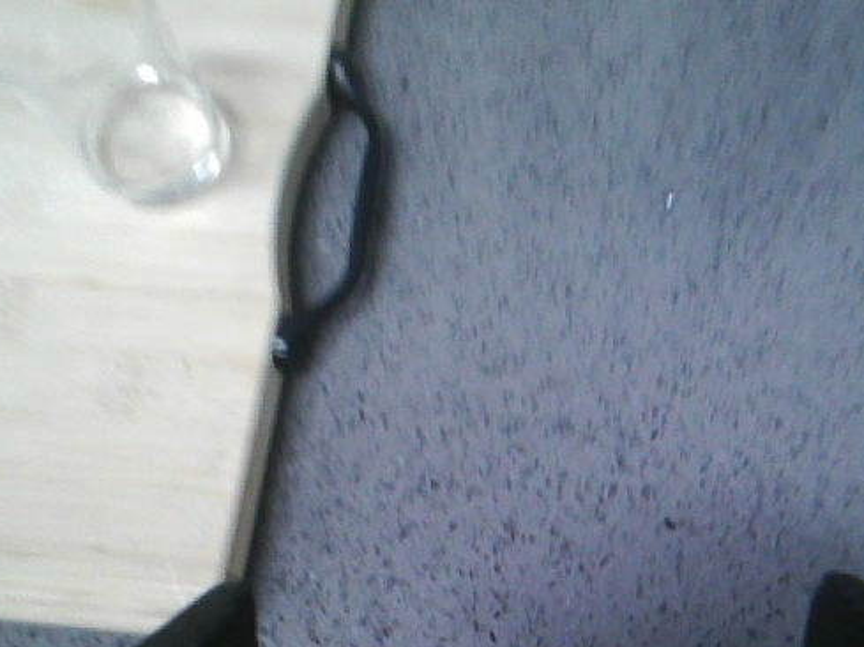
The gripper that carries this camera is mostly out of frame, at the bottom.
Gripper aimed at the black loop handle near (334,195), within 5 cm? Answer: no
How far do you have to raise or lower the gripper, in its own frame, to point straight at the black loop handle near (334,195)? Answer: It's 3.4 cm up in the gripper's frame.
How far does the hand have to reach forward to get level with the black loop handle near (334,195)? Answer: 20.7 cm or so.
